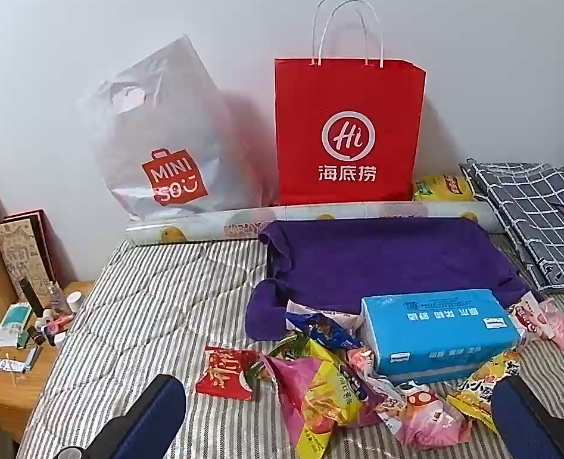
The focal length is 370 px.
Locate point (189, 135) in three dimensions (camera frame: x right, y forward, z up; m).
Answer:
(-0.140, 0.520, 0.140)

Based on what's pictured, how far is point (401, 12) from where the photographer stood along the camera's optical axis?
553 mm

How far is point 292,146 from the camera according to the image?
0.577 meters

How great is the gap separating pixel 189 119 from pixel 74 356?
0.353 meters

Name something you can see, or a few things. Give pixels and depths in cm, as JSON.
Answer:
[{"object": "red paper bag", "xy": [349, 131], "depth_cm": 55.8}, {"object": "blue packet", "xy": [322, 328], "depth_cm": 32.6}, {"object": "white plastic bag", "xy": [158, 140], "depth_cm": 52.2}]

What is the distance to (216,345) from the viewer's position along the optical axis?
1.313 ft

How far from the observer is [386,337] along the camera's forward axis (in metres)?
0.315

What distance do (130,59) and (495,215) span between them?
2.364ft

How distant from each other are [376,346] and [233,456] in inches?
6.50

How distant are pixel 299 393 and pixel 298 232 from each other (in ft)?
1.027

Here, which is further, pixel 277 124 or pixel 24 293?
pixel 24 293

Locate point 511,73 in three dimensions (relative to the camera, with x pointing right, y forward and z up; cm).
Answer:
(44.4, 58.9, 33.5)

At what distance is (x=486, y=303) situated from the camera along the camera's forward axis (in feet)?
1.116

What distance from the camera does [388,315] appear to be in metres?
0.339

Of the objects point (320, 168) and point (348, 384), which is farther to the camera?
point (320, 168)

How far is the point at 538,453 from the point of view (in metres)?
0.060

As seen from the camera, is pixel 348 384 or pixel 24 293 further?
pixel 24 293

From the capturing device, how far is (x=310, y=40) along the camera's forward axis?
0.589 m
